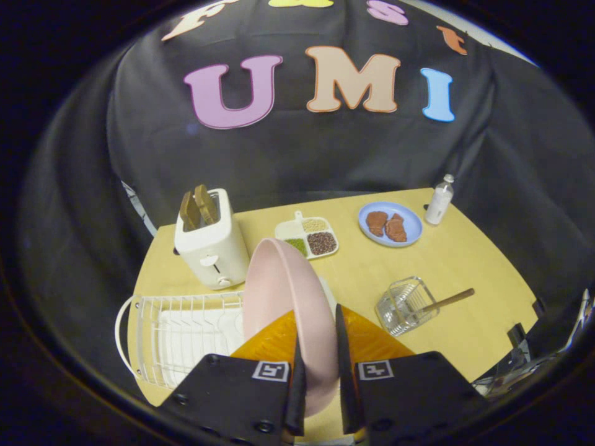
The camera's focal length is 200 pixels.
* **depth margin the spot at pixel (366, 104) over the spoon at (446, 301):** 360 millimeters
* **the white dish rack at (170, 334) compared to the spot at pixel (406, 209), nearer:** The white dish rack at (170, 334)
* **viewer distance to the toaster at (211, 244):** 332 millimeters
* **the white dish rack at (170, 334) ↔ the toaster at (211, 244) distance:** 266 millimeters
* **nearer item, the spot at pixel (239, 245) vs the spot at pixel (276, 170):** The spot at pixel (239, 245)
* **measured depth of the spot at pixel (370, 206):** 645 millimeters
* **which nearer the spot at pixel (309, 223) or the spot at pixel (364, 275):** The spot at pixel (364, 275)
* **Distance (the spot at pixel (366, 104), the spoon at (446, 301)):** 744 millimeters
